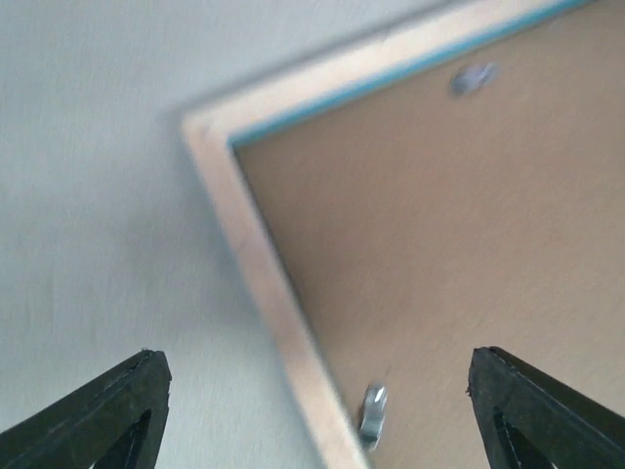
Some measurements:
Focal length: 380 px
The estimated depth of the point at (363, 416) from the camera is 15.4 cm.
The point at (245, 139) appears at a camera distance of 16.7 cm.
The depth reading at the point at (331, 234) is 16.4 cm.
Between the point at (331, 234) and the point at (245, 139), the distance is 5.6 cm.
